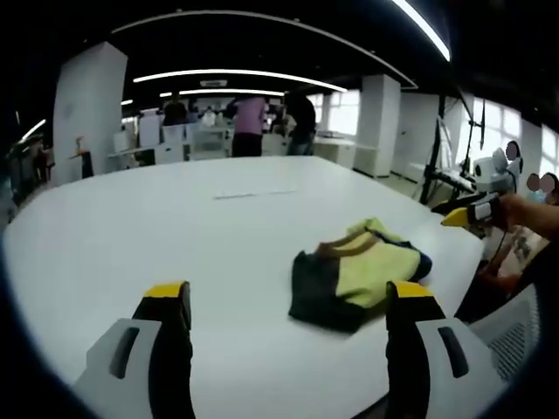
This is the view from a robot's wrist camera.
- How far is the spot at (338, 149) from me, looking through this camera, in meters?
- It's roughly 2.908m from the lens.
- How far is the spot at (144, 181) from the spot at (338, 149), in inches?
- About 111.4in apart.
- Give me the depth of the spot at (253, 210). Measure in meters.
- Roughly 0.482m from the viewpoint.
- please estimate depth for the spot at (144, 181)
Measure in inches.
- Roughly 25.6in from the viewpoint.
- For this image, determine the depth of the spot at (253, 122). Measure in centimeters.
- 197.9cm or so.
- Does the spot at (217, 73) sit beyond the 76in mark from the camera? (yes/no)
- yes
